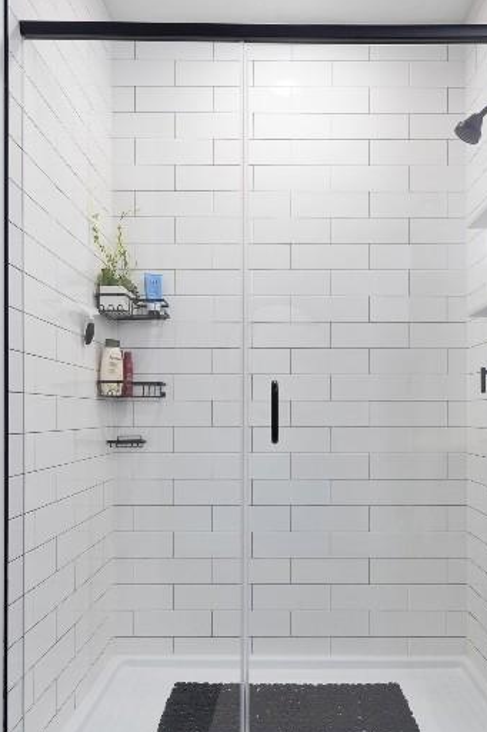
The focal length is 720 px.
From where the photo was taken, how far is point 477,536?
2.10 metres

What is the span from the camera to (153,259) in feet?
7.08

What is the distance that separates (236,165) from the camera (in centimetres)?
213

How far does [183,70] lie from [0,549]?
1.44 meters

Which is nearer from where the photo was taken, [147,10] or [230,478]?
[230,478]

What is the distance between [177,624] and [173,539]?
25cm

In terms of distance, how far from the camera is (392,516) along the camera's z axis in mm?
2087

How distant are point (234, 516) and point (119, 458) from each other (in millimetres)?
392

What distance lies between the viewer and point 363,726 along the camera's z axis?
6.67 feet

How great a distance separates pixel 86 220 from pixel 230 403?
0.70 meters

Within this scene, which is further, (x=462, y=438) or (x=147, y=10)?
(x=147, y=10)

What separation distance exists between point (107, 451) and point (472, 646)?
1245 millimetres

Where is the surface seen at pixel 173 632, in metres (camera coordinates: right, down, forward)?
(-0.21, 0.80, 2.13)

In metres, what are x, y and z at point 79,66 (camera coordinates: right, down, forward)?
(-0.48, -0.87, 2.20)

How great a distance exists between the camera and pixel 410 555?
2084 millimetres

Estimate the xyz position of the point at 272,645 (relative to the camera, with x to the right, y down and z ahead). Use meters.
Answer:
(0.08, 0.81, 2.06)

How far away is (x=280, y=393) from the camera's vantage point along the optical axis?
208 centimetres

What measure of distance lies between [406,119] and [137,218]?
83 centimetres

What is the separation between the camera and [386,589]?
6.79 feet

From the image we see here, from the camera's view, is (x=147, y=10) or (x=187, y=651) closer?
(x=187, y=651)

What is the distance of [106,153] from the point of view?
222 centimetres
